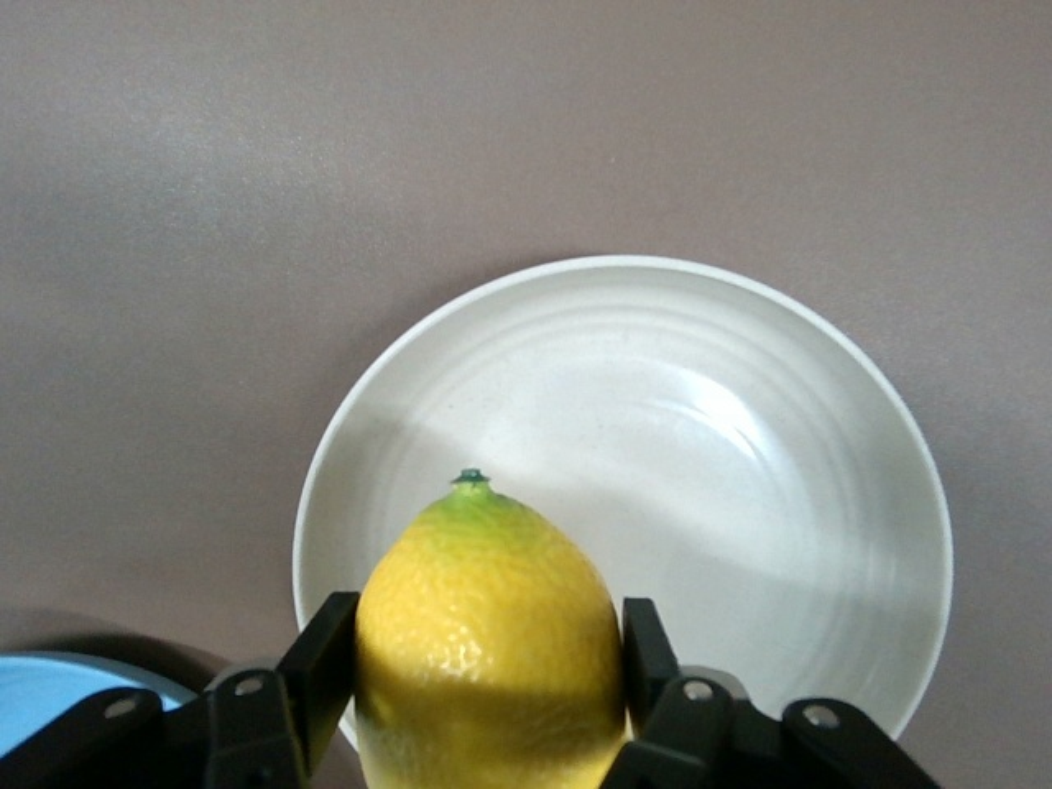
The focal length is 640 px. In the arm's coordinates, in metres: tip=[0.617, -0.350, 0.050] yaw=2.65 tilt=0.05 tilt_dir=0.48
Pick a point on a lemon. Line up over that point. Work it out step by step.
Lemon: pixel (489, 633)
Going straight down, the gripper lands at: (491, 642)
Offset right in the picture ≈ 0.004 m
Offset up in the picture ≈ 0.022 m
Picture right, in the arm's axes = (cos(yaw), sin(yaw)) = (cos(2.65), sin(2.65)) = (-0.882, 0.472)
Picture up, in the arm's axes = (-sin(yaw), cos(yaw)) = (-0.472, -0.882)
Move = offset right × picture right + offset up × picture up = 0.004 × (-0.882, 0.472) + 0.022 × (-0.472, -0.882) = (-0.014, -0.018) m
Goal = tip + move = (0.617, -0.350) + (-0.014, -0.018) = (0.603, -0.368) m
Length of the move = √((-0.014)² + (-0.018)²) = 0.023 m
Lined up before the move (within 0.02 m)? 0.023 ≥ 0.02, so no
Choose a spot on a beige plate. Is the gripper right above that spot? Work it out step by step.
Beige plate: pixel (740, 428)
Going straight down, the gripper lands at: (491, 642)
Offset right in the picture ≈ 0.076 m
Offset up in the picture ≈ 0.047 m
Picture right, in the arm's axes = (cos(yaw), sin(yaw)) = (cos(2.65), sin(2.65)) = (-0.882, 0.472)
Picture up, in the arm's axes = (-sin(yaw), cos(yaw)) = (-0.472, -0.882)
Move = offset right × picture right + offset up × picture up = 0.076 × (-0.882, 0.472) + 0.047 × (-0.472, -0.882) = (-0.089, -0.006) m
Goal = tip + move = (0.617, -0.350) + (-0.089, -0.006) = (0.528, -0.356) m
Length of the move = √((-0.089)² + (-0.006)²) = 0.089 m
Lined up (within 0.02 m)? 0.089 ≥ 0.02, so no
